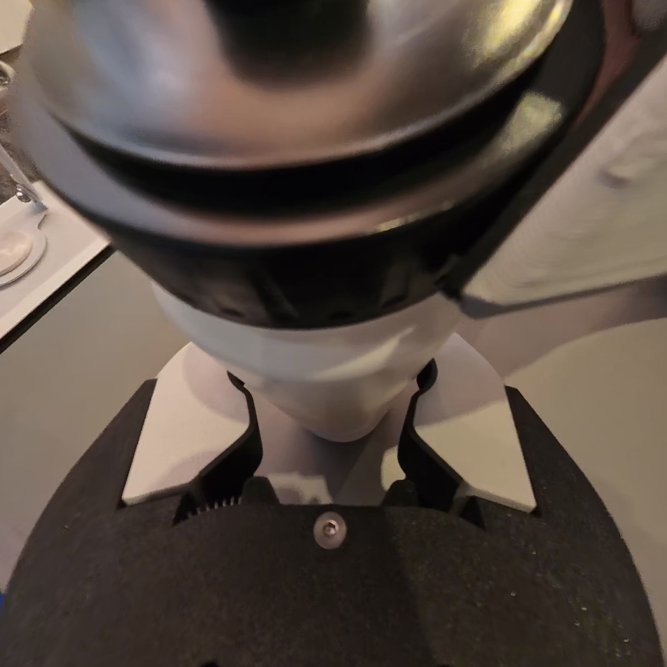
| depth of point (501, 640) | 38 mm |
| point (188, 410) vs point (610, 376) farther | point (610, 376) |
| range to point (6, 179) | 1505 mm |
